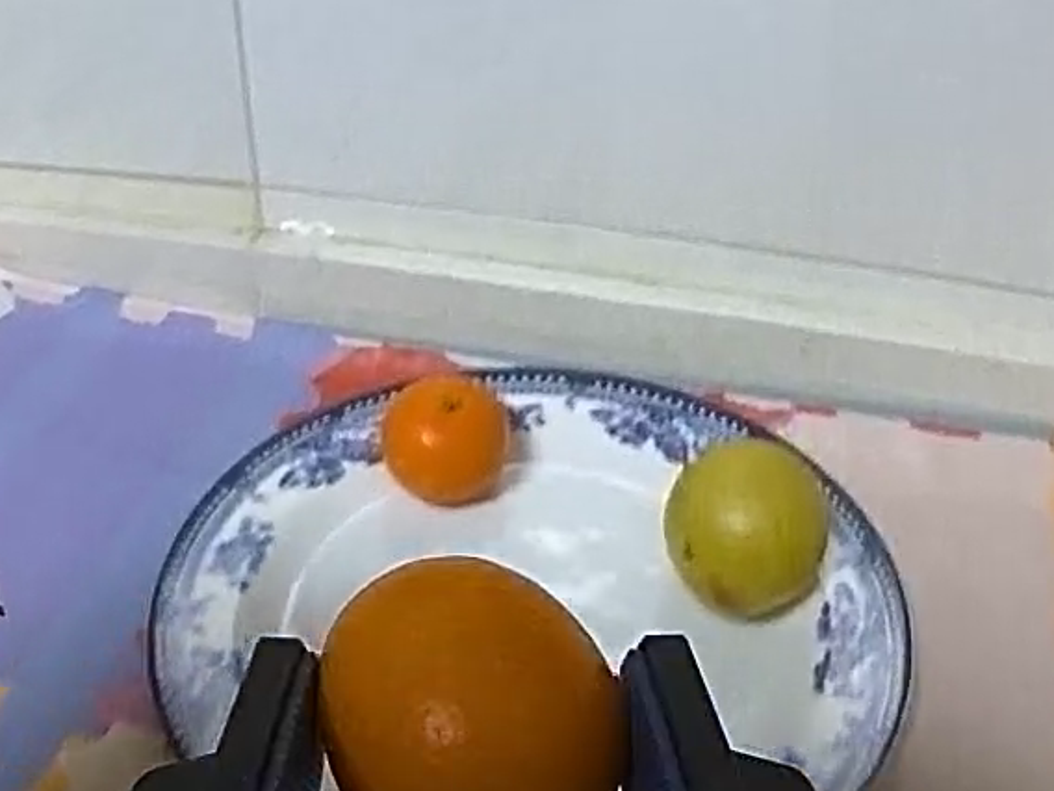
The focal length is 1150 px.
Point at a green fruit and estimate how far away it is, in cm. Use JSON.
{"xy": [746, 520], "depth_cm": 30.8}
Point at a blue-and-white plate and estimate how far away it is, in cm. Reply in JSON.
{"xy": [303, 520], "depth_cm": 35.9}
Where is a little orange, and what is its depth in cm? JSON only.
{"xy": [468, 704], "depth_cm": 10.1}
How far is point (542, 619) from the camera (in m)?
0.108
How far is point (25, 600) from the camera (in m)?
0.341
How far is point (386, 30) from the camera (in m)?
0.385
